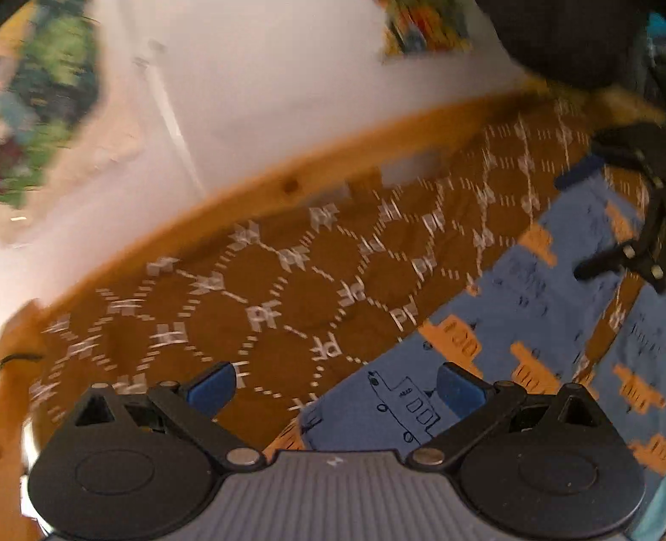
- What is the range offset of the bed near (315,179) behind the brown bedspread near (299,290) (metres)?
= 0.057
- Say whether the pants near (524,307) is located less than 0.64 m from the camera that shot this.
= yes
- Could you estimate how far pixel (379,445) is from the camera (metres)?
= 0.266
